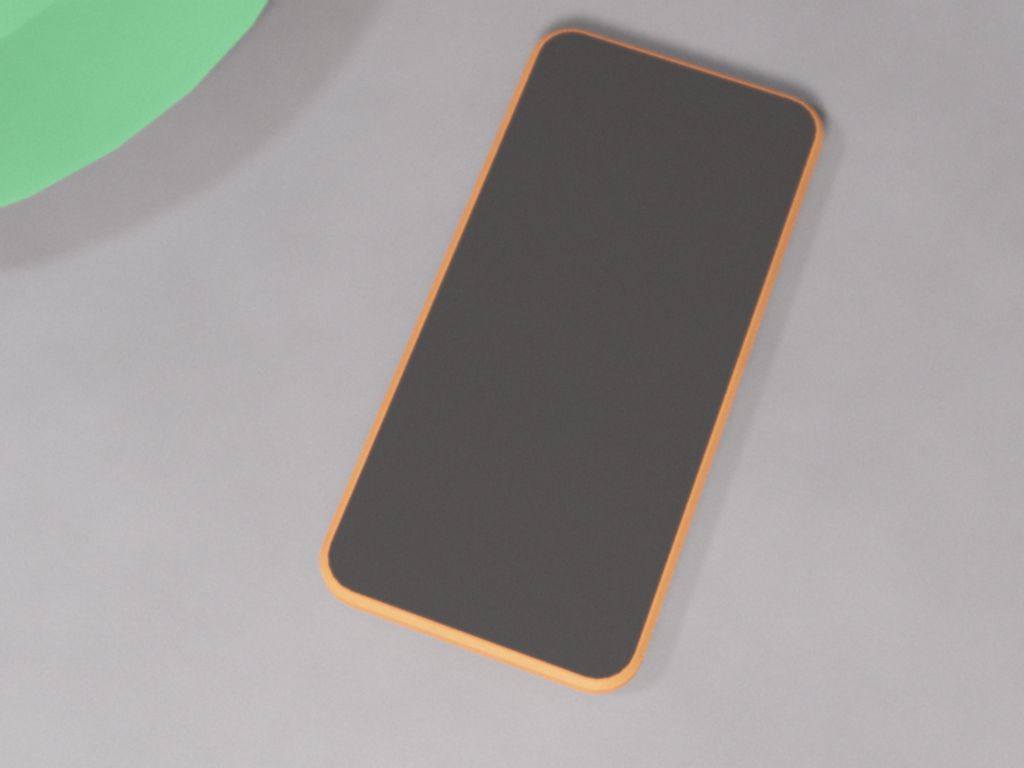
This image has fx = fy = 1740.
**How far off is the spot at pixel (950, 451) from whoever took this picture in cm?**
40.4 cm.

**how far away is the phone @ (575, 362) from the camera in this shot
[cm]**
40.4 cm.

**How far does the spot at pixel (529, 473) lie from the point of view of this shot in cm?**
39.4 cm.

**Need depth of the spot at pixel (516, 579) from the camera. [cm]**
38.5 cm.

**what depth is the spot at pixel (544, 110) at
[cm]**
42.8 cm.

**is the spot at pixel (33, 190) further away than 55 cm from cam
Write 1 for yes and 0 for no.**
0

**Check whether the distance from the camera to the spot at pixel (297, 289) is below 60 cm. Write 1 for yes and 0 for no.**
1

